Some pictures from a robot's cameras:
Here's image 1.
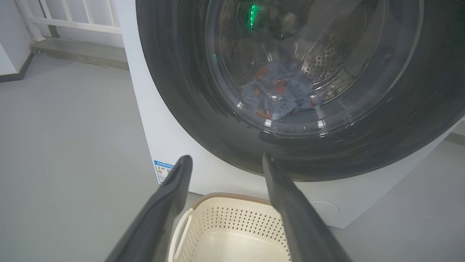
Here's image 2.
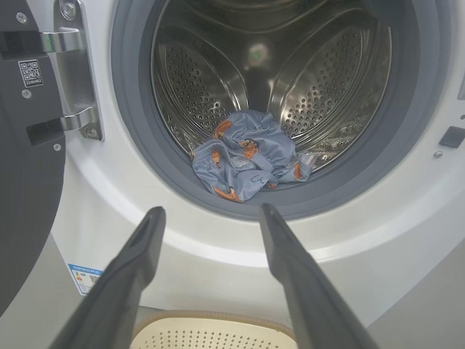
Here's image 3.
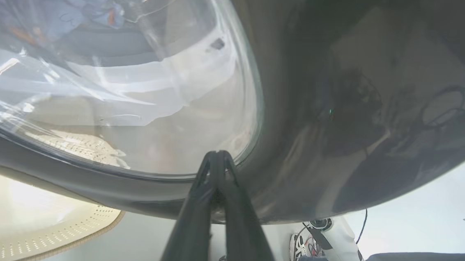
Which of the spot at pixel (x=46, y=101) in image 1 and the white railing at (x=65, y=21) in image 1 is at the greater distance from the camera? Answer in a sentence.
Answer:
Given the spot at pixel (x=46, y=101) in image 1 and the white railing at (x=65, y=21) in image 1, the farther one from the lens is the white railing at (x=65, y=21) in image 1.
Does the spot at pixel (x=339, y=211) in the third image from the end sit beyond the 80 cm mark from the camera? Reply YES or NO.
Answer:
NO
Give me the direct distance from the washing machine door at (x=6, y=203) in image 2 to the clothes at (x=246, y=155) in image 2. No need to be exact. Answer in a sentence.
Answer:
In the real scene, the washing machine door at (x=6, y=203) in image 2 and the clothes at (x=246, y=155) in image 2 are separated by 27 cm, point to point.
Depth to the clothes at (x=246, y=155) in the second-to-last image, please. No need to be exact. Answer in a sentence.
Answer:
The distance between the camera and the clothes at (x=246, y=155) in the second-to-last image comes out to 35 cm.
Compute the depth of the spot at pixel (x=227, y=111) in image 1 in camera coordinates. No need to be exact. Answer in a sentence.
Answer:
The distance between the camera and the spot at pixel (x=227, y=111) in image 1 comes out to 33 cm.
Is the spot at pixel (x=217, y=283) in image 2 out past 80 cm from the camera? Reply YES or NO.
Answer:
NO
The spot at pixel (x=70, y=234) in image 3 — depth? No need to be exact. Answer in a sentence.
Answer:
The distance from the camera to the spot at pixel (x=70, y=234) in image 3 is 42 cm.
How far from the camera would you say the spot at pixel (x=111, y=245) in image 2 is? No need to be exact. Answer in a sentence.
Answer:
Relative to the camera, the spot at pixel (x=111, y=245) in image 2 sits at a depth of 33 cm.
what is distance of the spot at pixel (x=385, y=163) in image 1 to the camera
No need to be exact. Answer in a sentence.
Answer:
The scene depth at the spot at pixel (x=385, y=163) in image 1 is 28 cm.
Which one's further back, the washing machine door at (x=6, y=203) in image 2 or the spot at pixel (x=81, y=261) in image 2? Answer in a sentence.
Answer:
Ranking the washing machine door at (x=6, y=203) in image 2 and the spot at pixel (x=81, y=261) in image 2 by depth, the farther comes out as the spot at pixel (x=81, y=261) in image 2.
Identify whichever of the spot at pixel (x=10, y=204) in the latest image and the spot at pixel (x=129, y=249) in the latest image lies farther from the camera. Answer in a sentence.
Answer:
Of the spot at pixel (x=10, y=204) in the latest image and the spot at pixel (x=129, y=249) in the latest image, the more distant from the viewpoint is the spot at pixel (x=129, y=249) in the latest image.
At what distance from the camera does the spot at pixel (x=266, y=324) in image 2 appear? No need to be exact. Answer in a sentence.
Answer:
In camera coordinates, the spot at pixel (x=266, y=324) in image 2 has a depth of 36 cm.
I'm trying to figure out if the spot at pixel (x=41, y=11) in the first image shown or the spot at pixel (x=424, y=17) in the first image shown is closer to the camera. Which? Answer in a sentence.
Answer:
The nearer to the camera, of the spot at pixel (x=41, y=11) in the first image shown and the spot at pixel (x=424, y=17) in the first image shown, is the spot at pixel (x=424, y=17) in the first image shown.
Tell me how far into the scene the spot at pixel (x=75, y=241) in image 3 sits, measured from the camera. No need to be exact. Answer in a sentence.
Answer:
As far as I can tell, the spot at pixel (x=75, y=241) in image 3 is 41 cm from the camera.
